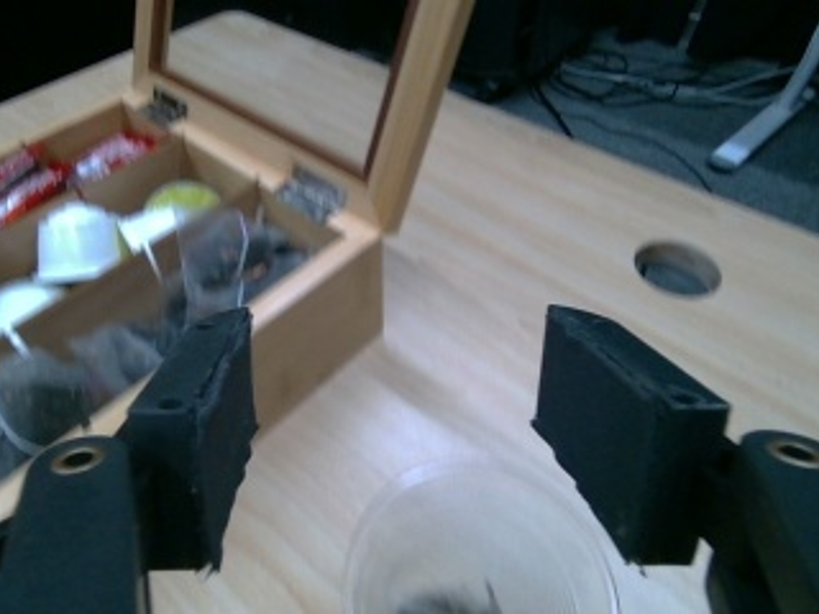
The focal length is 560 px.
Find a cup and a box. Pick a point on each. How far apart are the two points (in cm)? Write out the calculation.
Cup: at (80, 249), depth ≈ 27.4 cm
Box: at (321, 182), depth ≈ 28.2 cm
Gap in the image plane ≈ 12.4 cm
Depth gap = 28.2 − 27.4 = 0.8 cm
Distance = √(gap in the image plane² + depth gap²) = √(12.4² + 0.8²) = 12.4 cm
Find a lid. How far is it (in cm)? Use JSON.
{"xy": [318, 131], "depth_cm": 29.3}
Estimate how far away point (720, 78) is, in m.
1.734
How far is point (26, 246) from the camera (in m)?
0.292
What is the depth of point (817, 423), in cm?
26.8
